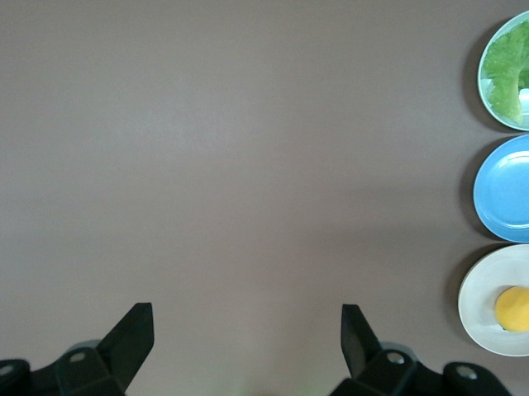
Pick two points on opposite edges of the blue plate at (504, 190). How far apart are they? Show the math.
True span ≈ 17.2 cm
Opposite edges: (500, 144), (500, 238)
Apparent span = 238 − 144 = 94 px
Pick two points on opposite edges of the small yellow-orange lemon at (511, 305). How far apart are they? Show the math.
True span ≈ 7.9 cm
Opposite edges: (511, 287), (511, 331)
Apparent span = 331 − 287 = 44 px
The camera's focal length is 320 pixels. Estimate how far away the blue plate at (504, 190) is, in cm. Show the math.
Depth = focal length × true span / apparent span = 320 × 17.2 / 94 = 58.6 cm
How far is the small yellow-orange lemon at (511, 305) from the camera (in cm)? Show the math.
Depth = focal length × true span / apparent span = 320 × 7.9 / 44 = 57.5 cm
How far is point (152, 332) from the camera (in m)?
0.154
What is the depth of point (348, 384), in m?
0.085
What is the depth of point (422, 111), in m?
0.581
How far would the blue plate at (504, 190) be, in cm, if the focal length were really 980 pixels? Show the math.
Depth = focal length × true span / apparent span = 980 × 17.2 / 94 = 179.3 cm
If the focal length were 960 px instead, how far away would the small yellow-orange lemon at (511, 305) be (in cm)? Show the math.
Depth = focal length × true span / apparent span = 960 × 7.9 / 44 = 172.4 cm
